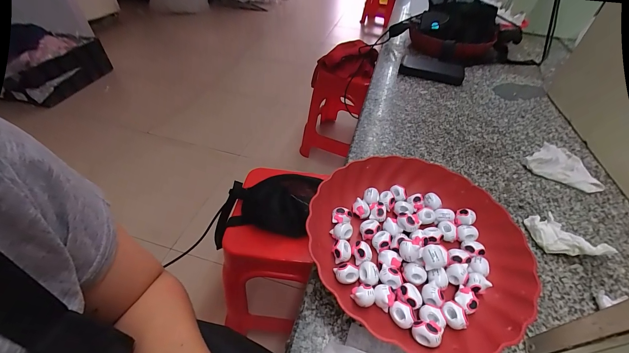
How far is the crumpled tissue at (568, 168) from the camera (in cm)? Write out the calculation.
Endpoints: (523, 157), (604, 187)
Real span ≈ 14.7 cm
Span in the image = √((604 − 523)² + (187 − 157)²) = 86 px
Focal length ≈ 270 px
Distance = focal length × real span ÷ span in the image = 270 × 14.7 ÷ 86 = 46.2 cm
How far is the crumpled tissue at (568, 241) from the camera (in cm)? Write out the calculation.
Endpoints: (523, 220), (617, 252)
Real span ≈ 12.8 cm
Span in the image = √((617 − 523)² + (252 − 220)²) = 99 px
Distance = focal length × real span ÷ span in the image = 270 × 12.8 ÷ 99 = 34.9 cm
